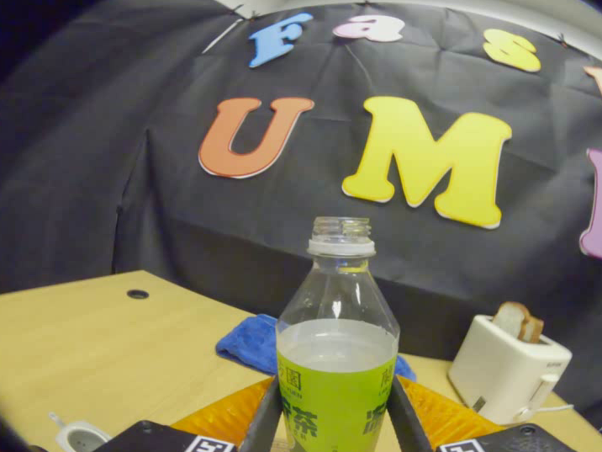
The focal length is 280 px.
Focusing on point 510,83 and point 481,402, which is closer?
point 481,402

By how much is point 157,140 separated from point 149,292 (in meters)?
0.70

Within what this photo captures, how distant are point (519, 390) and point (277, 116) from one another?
2.925ft

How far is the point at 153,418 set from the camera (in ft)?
0.64

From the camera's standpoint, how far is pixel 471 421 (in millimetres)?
60

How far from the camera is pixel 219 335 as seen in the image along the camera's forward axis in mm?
467

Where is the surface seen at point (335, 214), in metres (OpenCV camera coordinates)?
(0.075, -0.030, 0.602)

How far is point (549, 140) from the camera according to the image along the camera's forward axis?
40.9cm

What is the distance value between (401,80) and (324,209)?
46.8cm

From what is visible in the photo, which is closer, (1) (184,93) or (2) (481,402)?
(2) (481,402)

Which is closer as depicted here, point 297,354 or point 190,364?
point 297,354

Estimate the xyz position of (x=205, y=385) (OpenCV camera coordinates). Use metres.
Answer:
(-0.143, 0.239, 0.296)

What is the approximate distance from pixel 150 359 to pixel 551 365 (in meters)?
0.59

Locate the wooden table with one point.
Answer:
[77, 347]

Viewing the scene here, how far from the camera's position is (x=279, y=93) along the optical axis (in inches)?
30.06

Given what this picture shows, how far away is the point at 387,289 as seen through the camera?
52.4 centimetres

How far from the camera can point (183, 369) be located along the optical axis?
32.3 centimetres

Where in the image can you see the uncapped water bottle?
(339, 364)

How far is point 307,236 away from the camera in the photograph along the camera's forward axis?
613 millimetres
